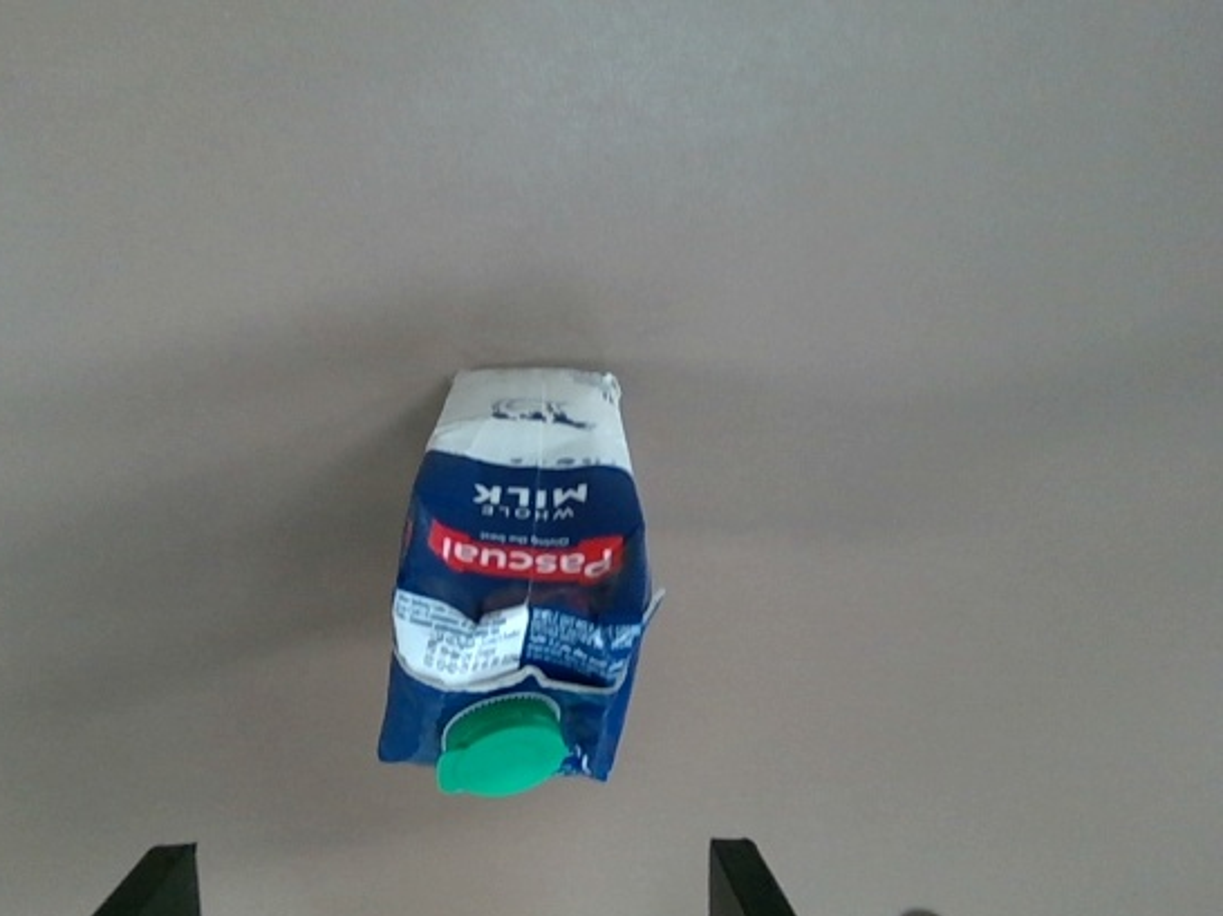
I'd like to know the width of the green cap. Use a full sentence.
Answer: Width-wise, the green cap comes in at 3.3 centimeters.
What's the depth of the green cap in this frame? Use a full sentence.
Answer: In camera coordinates, the green cap has a depth of 22.8 centimeters.
